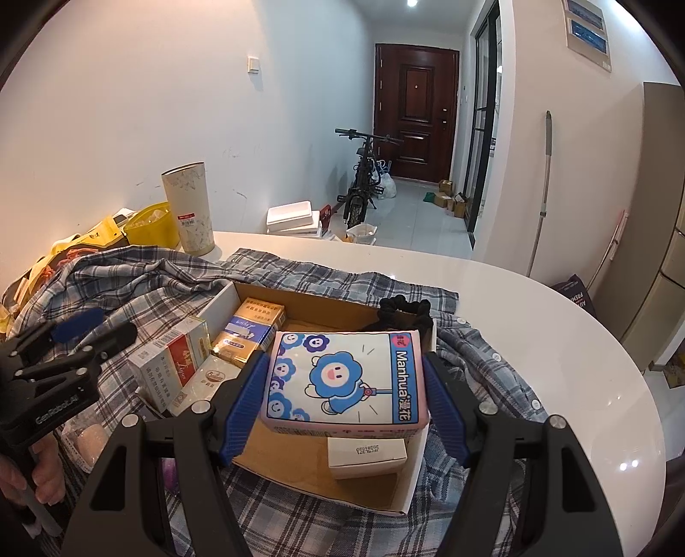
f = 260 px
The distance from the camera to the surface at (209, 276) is 35 centimeters.
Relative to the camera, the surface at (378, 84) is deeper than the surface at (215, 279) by 261 centimeters.
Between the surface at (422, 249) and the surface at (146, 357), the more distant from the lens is the surface at (422, 249).
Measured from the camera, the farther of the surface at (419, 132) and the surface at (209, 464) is the surface at (419, 132).
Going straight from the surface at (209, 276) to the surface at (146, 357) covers 20 centimeters.
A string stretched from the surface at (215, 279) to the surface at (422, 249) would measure 187 centimeters.
